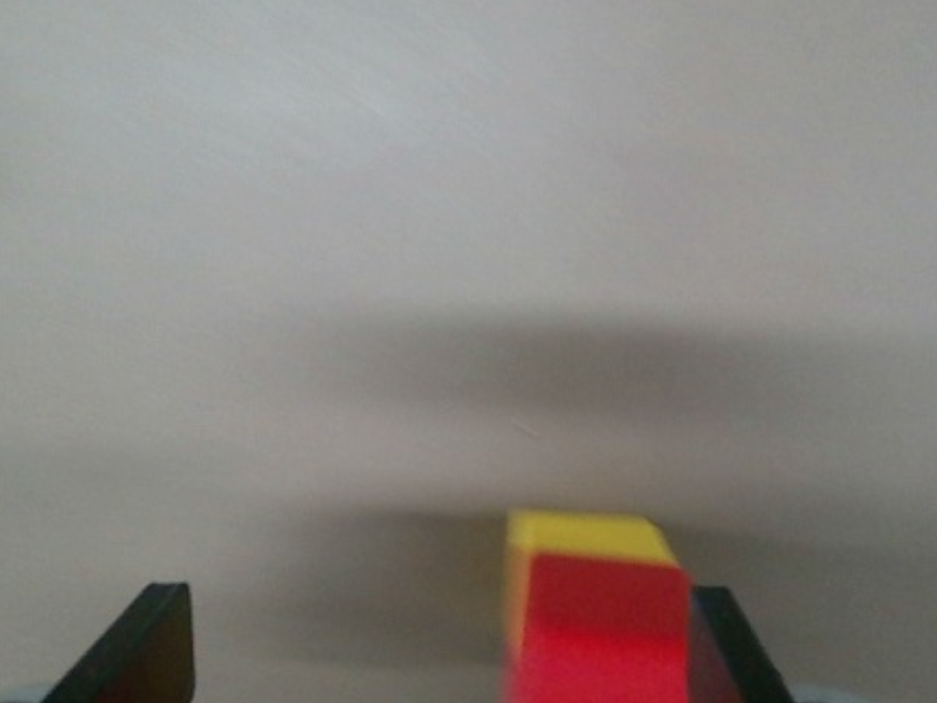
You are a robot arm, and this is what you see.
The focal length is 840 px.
Would the jaws have to travel up or down in the wrist-cam image to be aimed directly at the red block at (599, 680)? Answer in a sentence. Judging by the wrist camera, the tool tip reaches alignment with the red block at (599, 680) by moving down.
Compute the lateral displacement of the red block at (599, 680) from the center of the fingertips. Answer in a sentence. Lining my fingers up with the red block at (599, 680) takes a sideways move of 3.7 centimetres to the right.
how far is the yellow block at (586, 532) off the gripper centerline, left or right? Answer in a sentence. The arm's lateral step to align the jaws with the yellow block at (586, 532) is 4.2 centimetres to the right.
How far in the gripper's pointing direction does the red block at (599, 680) lie beyond the fingertips? Answer in a sentence. Ignoring sideways offset, the red block at (599, 680) is ahead of the fingertips along the tool axis by 4.3 centimetres.
Moving forward 30 centimetres along where it's aimed, does the hand stay short of the yellow block at (586, 532)? Write 1 for yes and 0 for no. 0
